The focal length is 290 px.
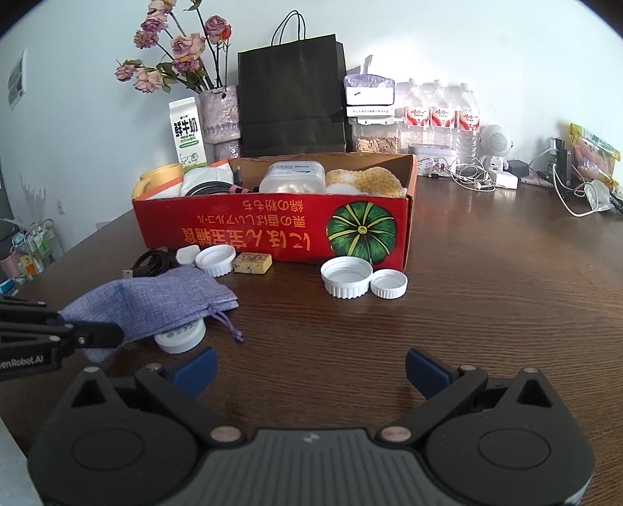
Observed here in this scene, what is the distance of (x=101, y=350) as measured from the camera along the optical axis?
172mm

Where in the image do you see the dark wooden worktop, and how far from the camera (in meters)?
(486,311), 0.197 meters

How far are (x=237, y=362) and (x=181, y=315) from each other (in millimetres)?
54

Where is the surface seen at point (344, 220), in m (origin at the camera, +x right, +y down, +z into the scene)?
(0.027, -0.049, 0.233)

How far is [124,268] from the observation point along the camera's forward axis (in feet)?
1.027

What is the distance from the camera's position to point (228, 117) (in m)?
0.618

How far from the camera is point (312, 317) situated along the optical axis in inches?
8.36

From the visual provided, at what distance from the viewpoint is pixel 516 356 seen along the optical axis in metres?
0.155

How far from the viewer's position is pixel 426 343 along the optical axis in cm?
17.9

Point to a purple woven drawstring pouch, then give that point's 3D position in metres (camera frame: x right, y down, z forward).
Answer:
[155, 301], at (-0.111, 0.015, 0.186)

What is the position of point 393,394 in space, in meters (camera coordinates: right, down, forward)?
(0.046, 0.064, 0.150)

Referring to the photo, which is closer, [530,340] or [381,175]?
[530,340]

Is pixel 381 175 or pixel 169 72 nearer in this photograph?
pixel 381 175

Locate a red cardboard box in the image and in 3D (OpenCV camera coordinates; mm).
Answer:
[272,225], at (-36, -50, 260)

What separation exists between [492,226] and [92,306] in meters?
0.440

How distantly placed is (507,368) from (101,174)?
143.3 cm

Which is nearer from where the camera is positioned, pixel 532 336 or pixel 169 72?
pixel 532 336

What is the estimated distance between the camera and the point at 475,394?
0.072 meters

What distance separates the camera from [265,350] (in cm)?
18.8

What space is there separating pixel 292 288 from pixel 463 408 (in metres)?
0.188
